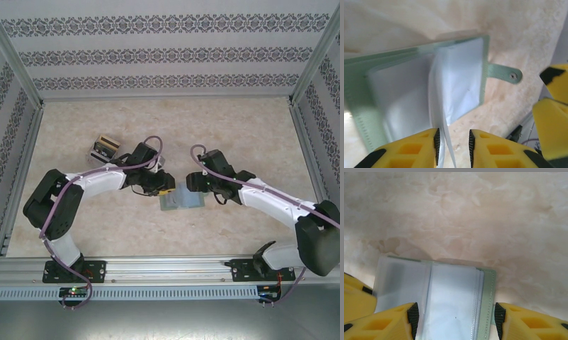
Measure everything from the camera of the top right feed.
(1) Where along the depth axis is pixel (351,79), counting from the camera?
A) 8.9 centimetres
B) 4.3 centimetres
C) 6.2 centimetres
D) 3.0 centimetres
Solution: A) 8.9 centimetres
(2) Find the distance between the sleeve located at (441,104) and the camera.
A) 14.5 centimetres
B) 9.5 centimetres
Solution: A) 14.5 centimetres
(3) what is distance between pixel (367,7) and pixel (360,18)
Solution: 0.8 centimetres
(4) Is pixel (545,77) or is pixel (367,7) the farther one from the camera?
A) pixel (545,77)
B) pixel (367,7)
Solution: A) pixel (545,77)
